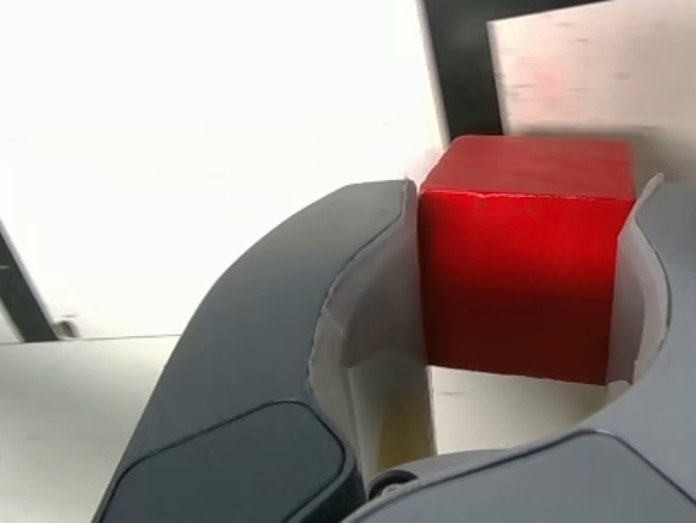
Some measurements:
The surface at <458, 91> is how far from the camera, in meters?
around 0.186m

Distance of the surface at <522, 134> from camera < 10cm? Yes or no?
no

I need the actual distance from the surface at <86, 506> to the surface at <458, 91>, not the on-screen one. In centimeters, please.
around 26.9cm

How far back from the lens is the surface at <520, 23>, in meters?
around 0.172m

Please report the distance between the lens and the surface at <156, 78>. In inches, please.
around 8.3in

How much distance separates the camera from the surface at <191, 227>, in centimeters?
around 23.5cm

